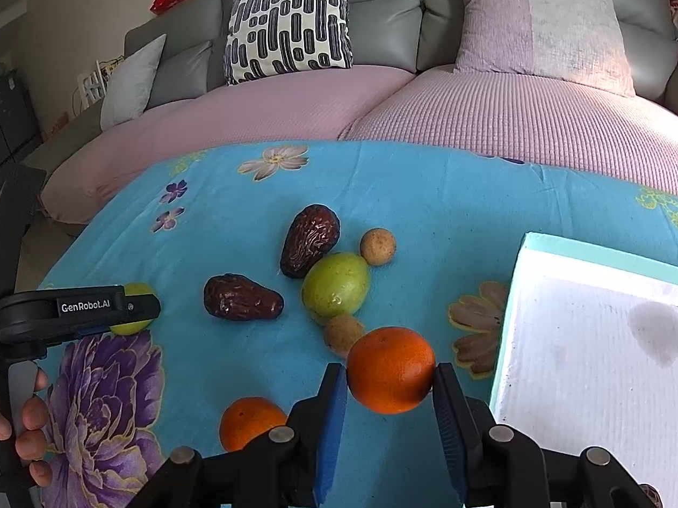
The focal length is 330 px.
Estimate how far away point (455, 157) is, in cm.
31.2
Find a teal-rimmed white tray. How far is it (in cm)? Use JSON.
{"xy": [656, 274], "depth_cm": 16.6}
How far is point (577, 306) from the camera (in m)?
0.182
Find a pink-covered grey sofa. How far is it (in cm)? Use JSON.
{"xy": [495, 101], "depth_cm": 42.1}
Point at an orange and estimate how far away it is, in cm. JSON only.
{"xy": [390, 367], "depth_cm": 11.6}
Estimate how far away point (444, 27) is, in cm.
66.1
